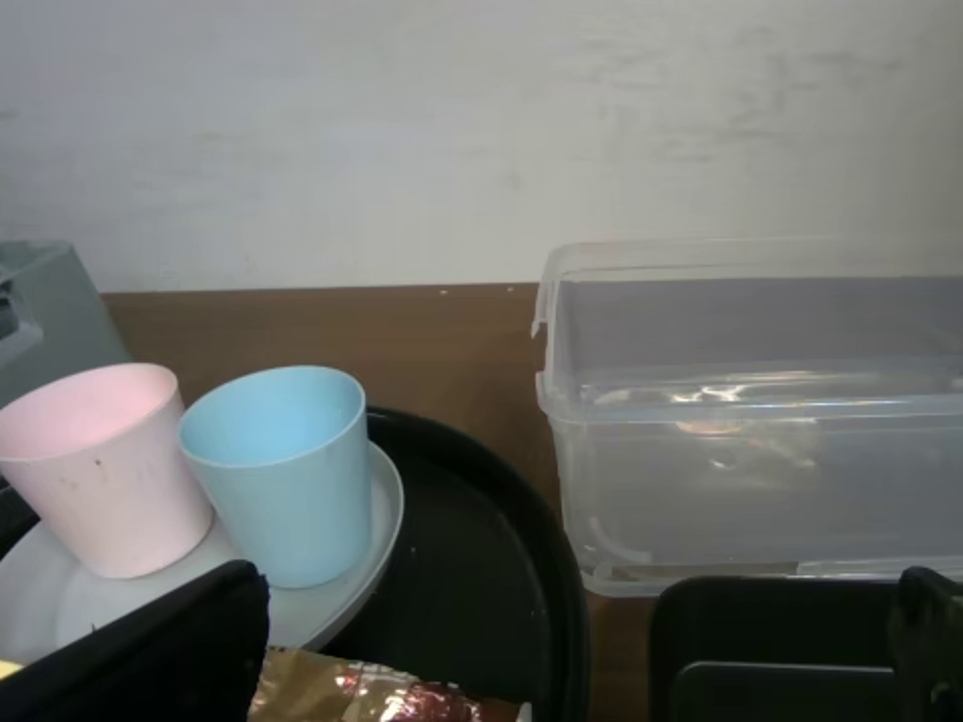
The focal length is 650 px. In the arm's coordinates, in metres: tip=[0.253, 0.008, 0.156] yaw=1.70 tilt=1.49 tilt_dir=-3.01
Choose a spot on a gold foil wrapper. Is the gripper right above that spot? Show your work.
Gold foil wrapper: at (319, 688)
Going straight down, the gripper lands: below the picture
Error right in the picture: about -0.100 m
Error up in the picture: about 0.083 m
Picture right, in the arm's axes = (cos(yaw), sin(yaw)) = (cos(1.70), sin(1.70)) = (-0.129, 0.992)
Picture up, in the arm's axes = (-sin(yaw), cos(yaw)) = (-0.992, -0.129)
Move = error right * picture right + error up * picture up = -0.100 * (-0.129, 0.992) + 0.083 * (-0.992, -0.129) = (-0.069, -0.110) m
New position = tip + move = (0.253, 0.008) + (-0.069, -0.110) = (0.184, -0.102) m
Length of the move = sqrt((-0.069)^2 + (-0.110)^2) = 0.130 m
Lined up (within 0.02 m)? 0.130 >= 0.02, so no
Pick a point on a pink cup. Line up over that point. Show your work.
Pink cup: at (123, 470)
Going straight down, the gripper lands: below the picture
Error right in the picture: about -0.196 m
Error up in the picture: about 0.150 m
Picture right, in the arm's axes = (cos(yaw), sin(yaw)) = (cos(1.70), sin(1.70)) = (-0.129, 0.992)
Picture up, in the arm's axes = (-sin(yaw), cos(yaw)) = (-0.992, -0.129)
Move = error right * picture right + error up * picture up = -0.196 * (-0.129, 0.992) + 0.150 * (-0.992, -0.129) = (-0.124, -0.214) m
New position = tip + move = (0.253, 0.008) + (-0.124, -0.214) = (0.129, -0.206) m
Length of the move = sqrt((-0.124)^2 + (-0.214)^2) = 0.247 m
Lined up already (within 0.02 m)? 0.247 >= 0.02, so no
